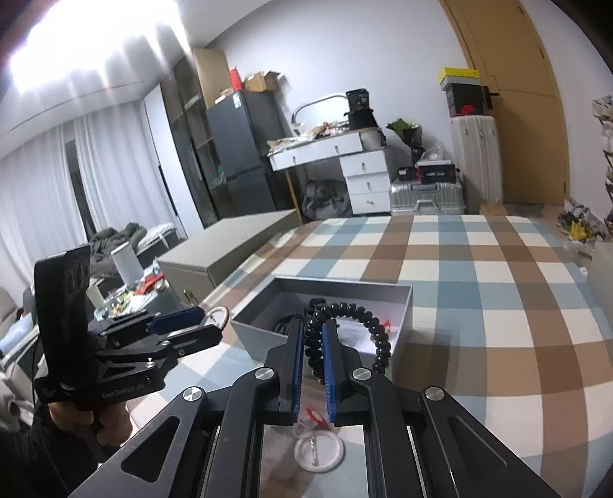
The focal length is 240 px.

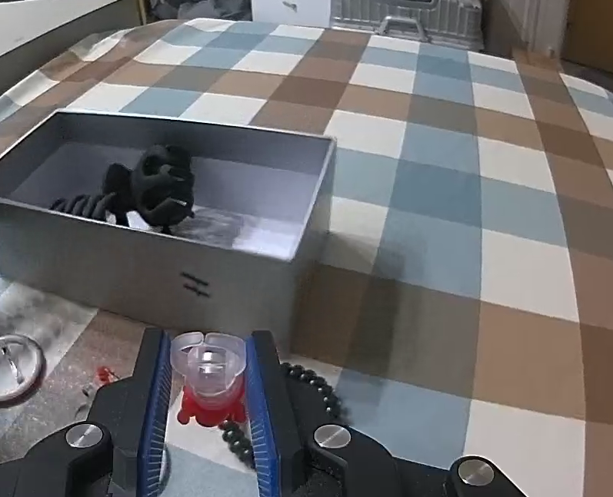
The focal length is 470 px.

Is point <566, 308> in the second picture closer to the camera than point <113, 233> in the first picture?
yep
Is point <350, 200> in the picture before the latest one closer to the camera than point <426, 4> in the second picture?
nope
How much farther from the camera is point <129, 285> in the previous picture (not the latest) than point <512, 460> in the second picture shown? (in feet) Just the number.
2.7
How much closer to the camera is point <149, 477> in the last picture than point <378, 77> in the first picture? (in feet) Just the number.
4.6
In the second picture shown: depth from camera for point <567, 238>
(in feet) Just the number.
1.0
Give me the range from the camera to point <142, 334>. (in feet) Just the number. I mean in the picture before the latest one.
0.6
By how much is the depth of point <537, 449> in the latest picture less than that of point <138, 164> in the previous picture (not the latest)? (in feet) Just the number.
7.4
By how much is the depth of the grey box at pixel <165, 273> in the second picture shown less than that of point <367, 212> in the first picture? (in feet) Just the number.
5.2
